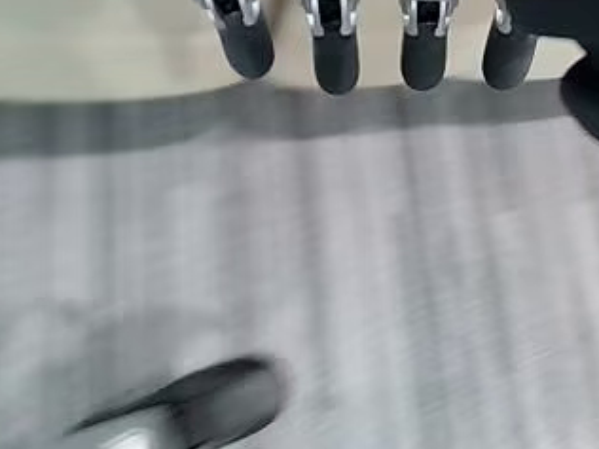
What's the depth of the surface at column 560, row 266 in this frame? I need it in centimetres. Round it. 66 cm, roughly.
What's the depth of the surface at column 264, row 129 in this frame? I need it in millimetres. It's 656 mm away.
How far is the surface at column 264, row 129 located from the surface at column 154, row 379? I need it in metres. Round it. About 0.27 m apart.
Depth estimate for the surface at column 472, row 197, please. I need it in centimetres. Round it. About 66 cm.
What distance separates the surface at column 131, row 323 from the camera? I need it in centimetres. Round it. 63 cm or so.
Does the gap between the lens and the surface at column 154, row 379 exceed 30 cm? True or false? True
